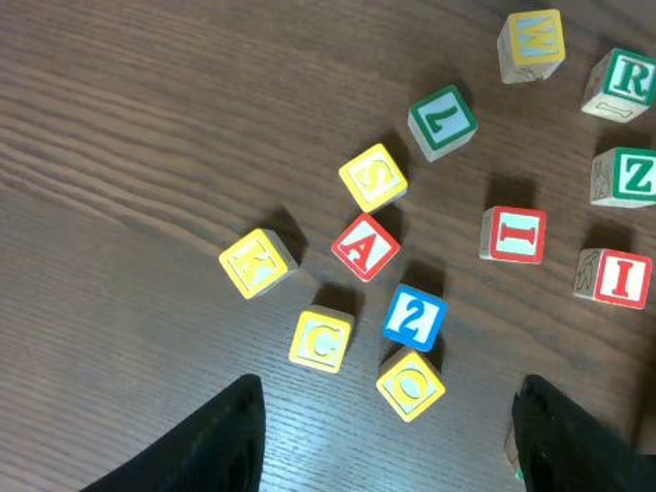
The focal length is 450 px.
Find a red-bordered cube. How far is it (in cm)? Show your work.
Location: (365, 247)
Edges: (347, 265), (384, 228)
Span in pixels = sqrt((384 - 347)^2 + (265 - 228)^2) = 52 px
Physical span: about 2.9 cm
Distance from the camera = focal length * physical span / span in pixels = 450 * 2.9 / 52 = 25.1 cm
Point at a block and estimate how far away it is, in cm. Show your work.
Location: (626, 74)
Edges: (612, 120), (632, 54)
Span in pixels = sqrt((632 - 612)^2 + (120 - 54)^2) = 69 px
Physical span: about 3.9 cm
Distance from the camera = focal length * physical span / span in pixels = 450 * 3.9 / 69 = 25.4 cm
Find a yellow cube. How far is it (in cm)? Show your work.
Location: (408, 382)
Edges: (389, 360), (430, 406)
Span in pixels = sqrt((430 - 389)^2 + (406 - 360)^2) = 62 px
Physical span: about 3.4 cm
Distance from the camera = focal length * physical span / span in pixels = 450 * 3.4 / 62 = 24.7 cm
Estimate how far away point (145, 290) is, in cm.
28.7
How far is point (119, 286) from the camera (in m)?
0.29
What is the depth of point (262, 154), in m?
0.29
